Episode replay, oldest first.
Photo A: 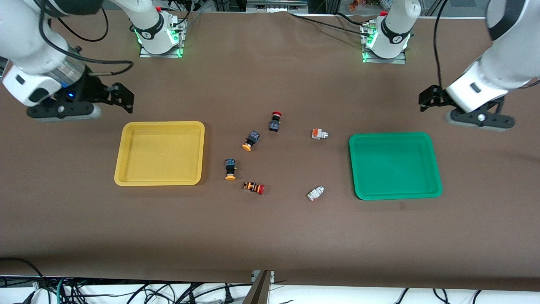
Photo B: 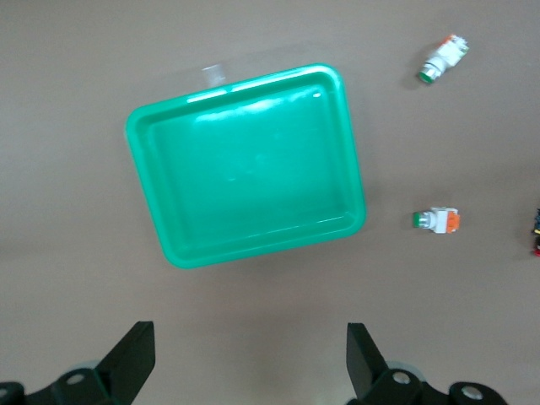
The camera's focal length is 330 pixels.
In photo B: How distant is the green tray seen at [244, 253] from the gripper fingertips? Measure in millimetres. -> The green tray seen at [244, 253] is 397 mm away.
